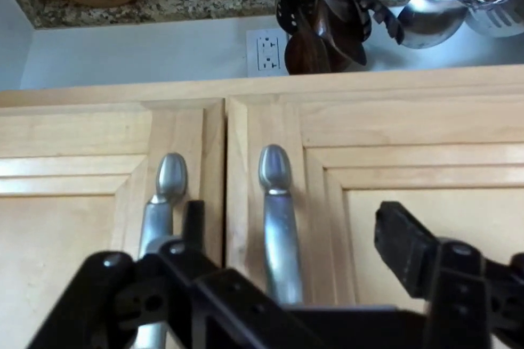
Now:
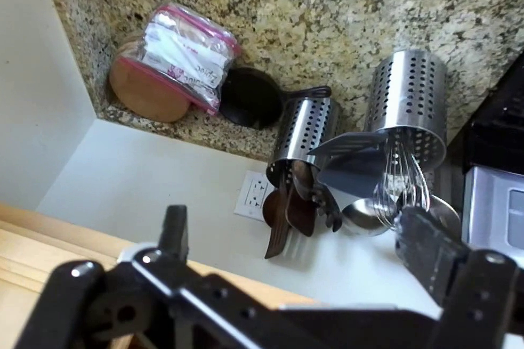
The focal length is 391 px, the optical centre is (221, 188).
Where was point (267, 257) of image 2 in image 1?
hidden
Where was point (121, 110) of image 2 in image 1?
[61, 8]
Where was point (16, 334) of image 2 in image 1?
[19, 267]
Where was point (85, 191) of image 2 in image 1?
hidden
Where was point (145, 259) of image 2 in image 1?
on the gripper
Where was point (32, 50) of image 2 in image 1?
out of view
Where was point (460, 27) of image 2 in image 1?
out of view
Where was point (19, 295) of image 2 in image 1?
[0, 208]
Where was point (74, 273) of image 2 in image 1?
on the gripper
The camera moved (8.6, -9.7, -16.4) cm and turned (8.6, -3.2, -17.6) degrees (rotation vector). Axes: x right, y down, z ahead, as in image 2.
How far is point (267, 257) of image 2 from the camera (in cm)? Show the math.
Same point in image 1: hidden, so can't triangulate
Depth ≈ 71.5 cm
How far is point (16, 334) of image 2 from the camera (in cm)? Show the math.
Same point in image 1: (19, 267)
Lens distortion: small
With the camera's turn undone = (19, 267) rotated by (-8.6, 3.2, 17.6) degrees = (17, 263)
Parallax in y = 263 − 334 = -71 px
Pixels from centre = 263 − 188 = 75 px
Depth = (focal length × move down − pixels from centre × move ahead) ÷ parallax = (391 × (-9.7) − 75 × (-16.4)) ÷ (-71) = (-3792.7 − (-1230)) ÷ (-71) = -2562.7 ÷ (-71) = 36.1 cm
